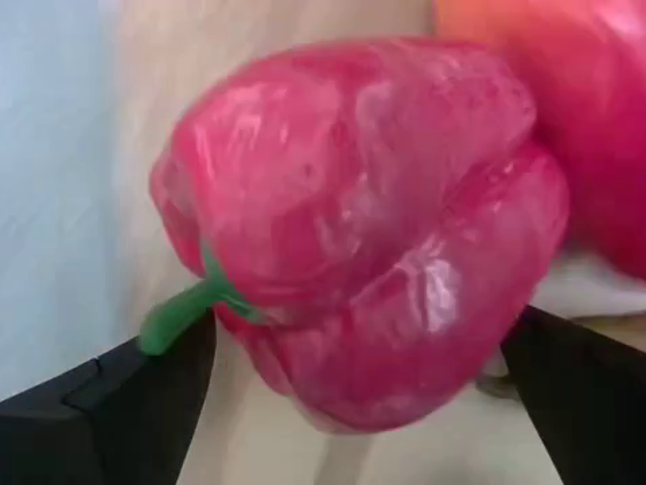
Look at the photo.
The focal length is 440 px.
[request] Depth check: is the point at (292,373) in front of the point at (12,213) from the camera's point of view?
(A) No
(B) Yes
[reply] (B)
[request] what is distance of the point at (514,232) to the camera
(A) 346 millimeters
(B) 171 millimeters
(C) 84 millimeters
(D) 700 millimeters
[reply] (C)
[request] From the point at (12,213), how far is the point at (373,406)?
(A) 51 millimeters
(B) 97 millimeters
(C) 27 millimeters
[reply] (B)
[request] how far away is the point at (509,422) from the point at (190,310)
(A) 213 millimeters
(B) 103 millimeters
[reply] (B)
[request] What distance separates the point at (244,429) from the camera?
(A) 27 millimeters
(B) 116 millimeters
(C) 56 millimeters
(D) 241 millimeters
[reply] (B)
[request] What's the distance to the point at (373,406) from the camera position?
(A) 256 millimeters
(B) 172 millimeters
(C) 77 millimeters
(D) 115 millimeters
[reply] (C)
